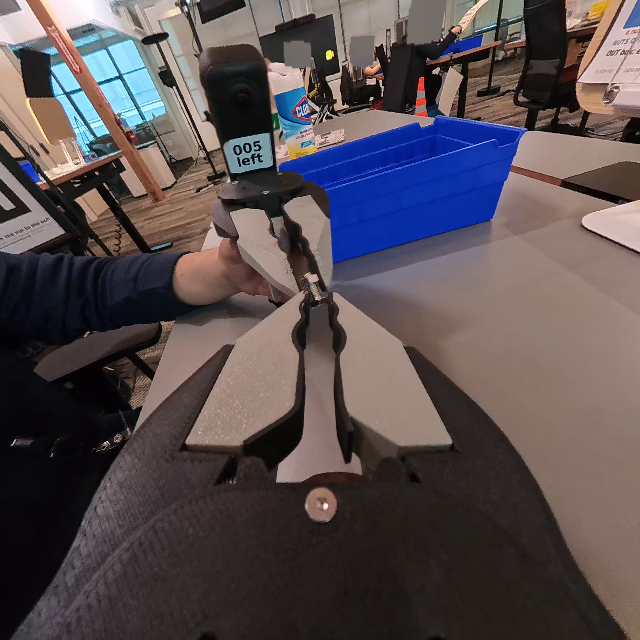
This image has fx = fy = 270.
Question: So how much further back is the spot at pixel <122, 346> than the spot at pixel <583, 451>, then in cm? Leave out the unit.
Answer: 31

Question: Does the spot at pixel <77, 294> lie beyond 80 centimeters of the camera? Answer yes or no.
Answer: No

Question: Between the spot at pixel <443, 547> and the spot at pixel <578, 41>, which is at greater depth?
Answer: spot at pixel <578, 41>

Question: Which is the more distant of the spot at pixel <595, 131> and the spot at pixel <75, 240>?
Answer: spot at pixel <595, 131>

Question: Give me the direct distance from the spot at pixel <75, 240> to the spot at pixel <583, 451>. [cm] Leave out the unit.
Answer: 103

